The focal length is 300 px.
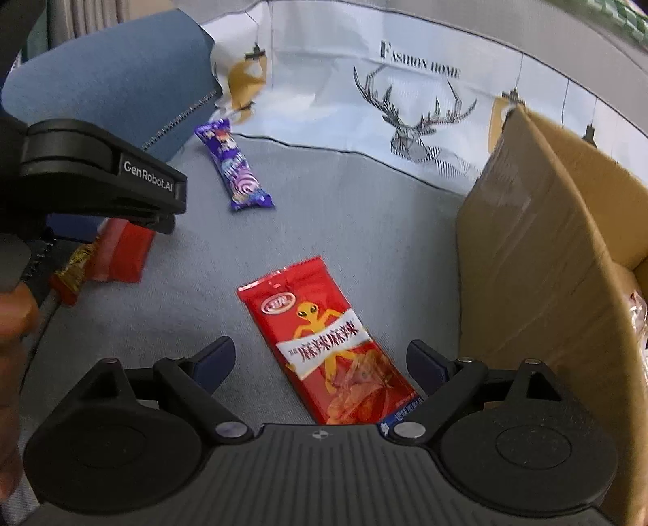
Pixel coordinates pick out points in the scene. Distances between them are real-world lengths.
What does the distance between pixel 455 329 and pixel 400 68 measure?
378 millimetres

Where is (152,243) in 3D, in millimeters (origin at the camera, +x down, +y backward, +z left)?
(-24, -222, 140)

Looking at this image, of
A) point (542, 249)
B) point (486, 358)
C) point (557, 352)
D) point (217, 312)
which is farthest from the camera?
point (217, 312)

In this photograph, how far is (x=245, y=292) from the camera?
203 mm

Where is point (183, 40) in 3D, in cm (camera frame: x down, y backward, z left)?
(-27.4, -25.0, 16.4)

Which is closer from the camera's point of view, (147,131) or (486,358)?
(486,358)

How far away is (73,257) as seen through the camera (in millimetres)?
185

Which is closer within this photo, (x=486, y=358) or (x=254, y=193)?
(x=486, y=358)

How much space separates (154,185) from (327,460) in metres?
0.121

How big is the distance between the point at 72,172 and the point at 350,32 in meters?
0.427

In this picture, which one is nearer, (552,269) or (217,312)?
(552,269)

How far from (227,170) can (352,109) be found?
0.246 m

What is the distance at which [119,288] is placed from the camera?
7.63 inches

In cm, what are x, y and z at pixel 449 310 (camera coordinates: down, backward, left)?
(2.9, -21.4, -9.6)

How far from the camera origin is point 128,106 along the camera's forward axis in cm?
21.2

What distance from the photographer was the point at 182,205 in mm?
130

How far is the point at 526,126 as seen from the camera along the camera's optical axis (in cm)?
15.4

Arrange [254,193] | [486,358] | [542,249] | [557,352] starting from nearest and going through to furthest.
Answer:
[557,352] < [542,249] < [486,358] < [254,193]

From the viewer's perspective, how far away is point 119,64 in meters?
0.184

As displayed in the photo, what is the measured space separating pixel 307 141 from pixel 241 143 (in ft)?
0.247

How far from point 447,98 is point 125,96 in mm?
425

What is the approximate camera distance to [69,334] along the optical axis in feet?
0.544

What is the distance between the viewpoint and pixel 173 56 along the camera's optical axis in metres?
0.244
